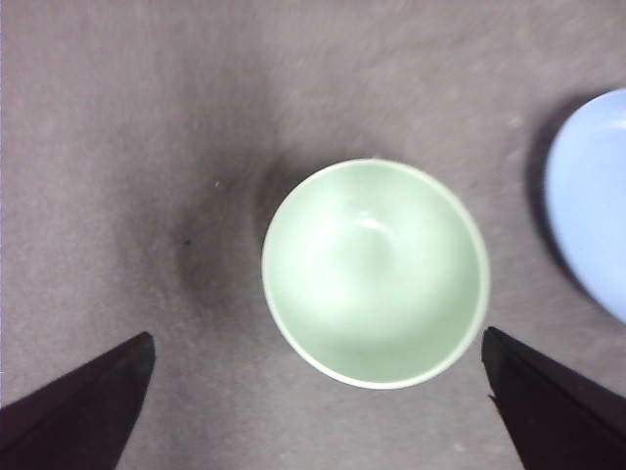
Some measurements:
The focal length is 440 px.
The depth of the blue plate at x=598, y=197 is 350 mm.
With respect to the gripper tips, the lateral displacement of the blue plate at x=598, y=197 is 216 mm right.
